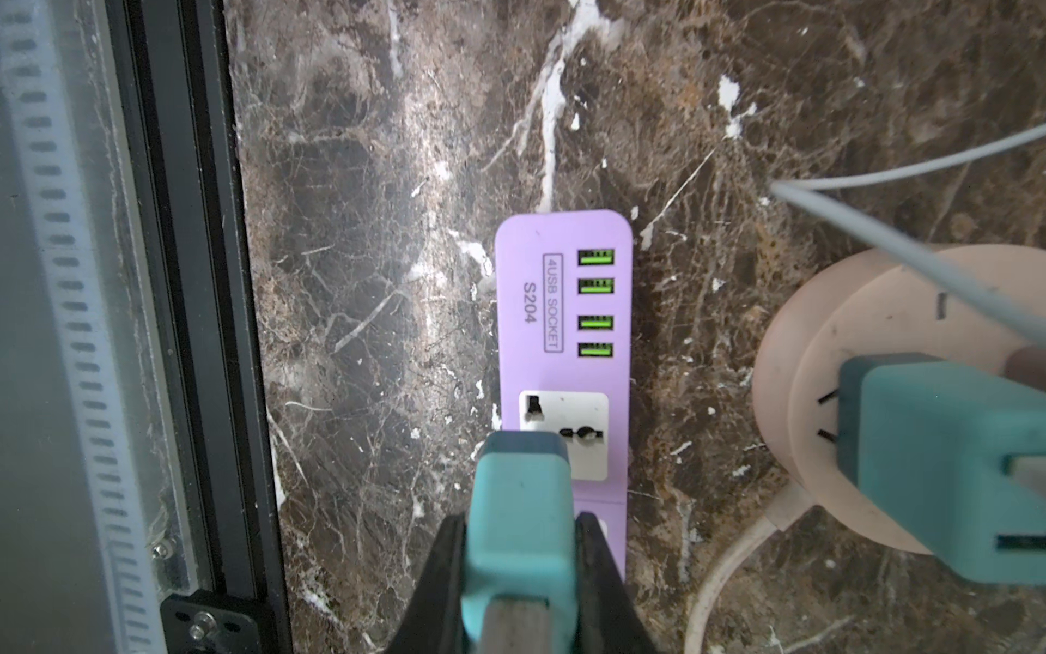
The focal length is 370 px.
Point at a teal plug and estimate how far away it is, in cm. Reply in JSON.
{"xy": [938, 425], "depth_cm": 8.7}
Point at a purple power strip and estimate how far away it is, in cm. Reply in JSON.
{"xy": [542, 241], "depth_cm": 12.9}
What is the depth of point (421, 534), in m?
0.197
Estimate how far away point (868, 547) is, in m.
0.160
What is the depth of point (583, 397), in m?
0.137
